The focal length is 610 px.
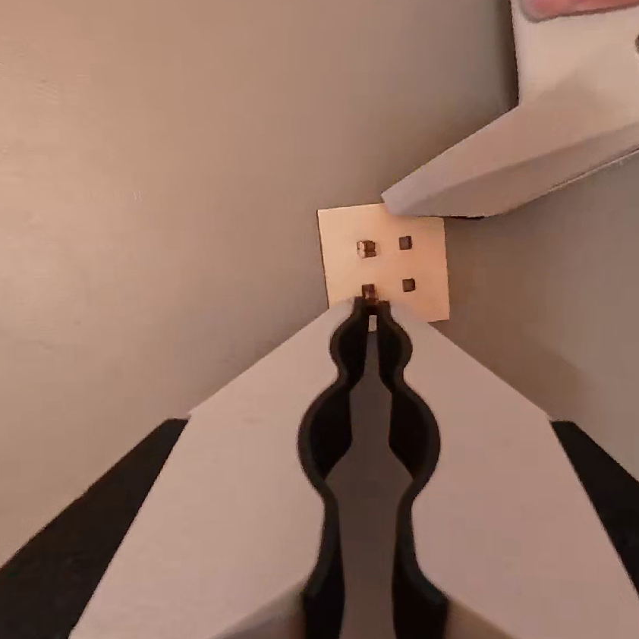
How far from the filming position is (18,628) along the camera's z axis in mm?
66

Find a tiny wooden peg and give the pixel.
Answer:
(367, 294)

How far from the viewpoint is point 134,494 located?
0.08 m

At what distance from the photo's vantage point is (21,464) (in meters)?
0.16

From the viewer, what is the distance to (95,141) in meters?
0.15

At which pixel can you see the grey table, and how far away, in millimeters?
(112, 39), 144 millimeters

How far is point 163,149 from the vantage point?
149 mm

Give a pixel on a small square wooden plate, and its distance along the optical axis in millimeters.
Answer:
(420,275), 159 millimeters

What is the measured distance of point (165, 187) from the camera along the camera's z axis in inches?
5.92
